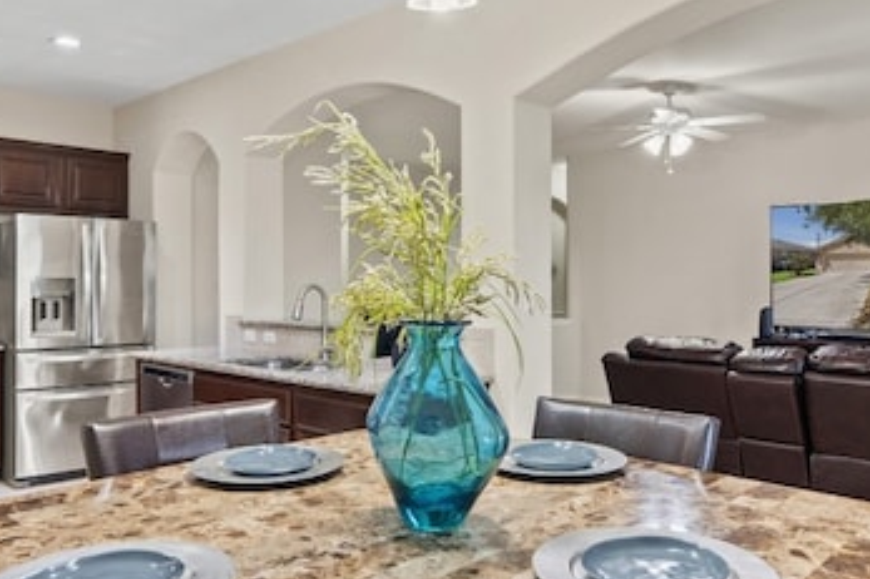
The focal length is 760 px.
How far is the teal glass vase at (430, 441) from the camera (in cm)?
128.7
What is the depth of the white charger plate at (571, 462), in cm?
167.6
